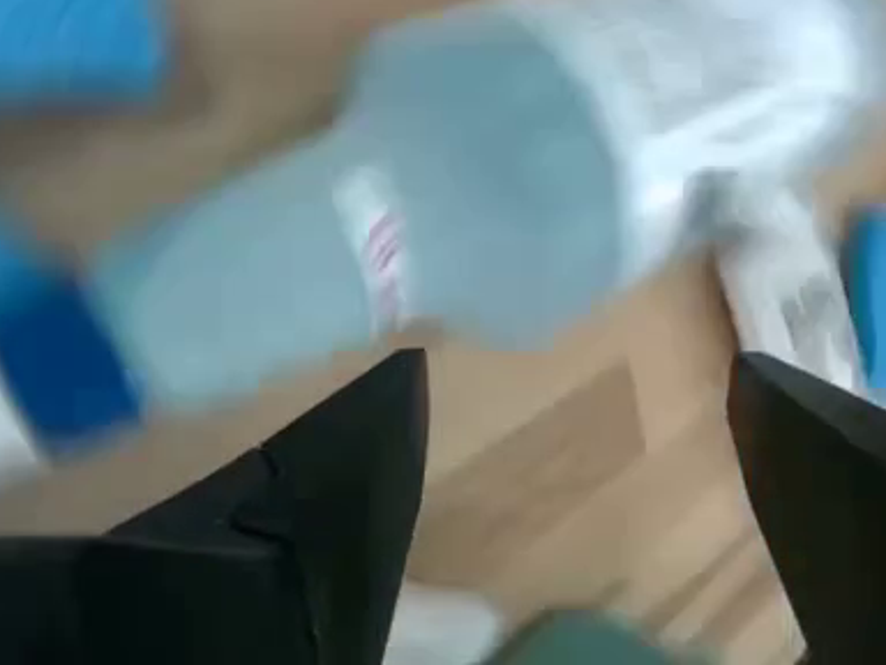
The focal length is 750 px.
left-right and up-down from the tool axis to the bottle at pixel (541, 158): left 0.6 centimeters / up 2.0 centimeters
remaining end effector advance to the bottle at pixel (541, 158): 6.3 centimeters
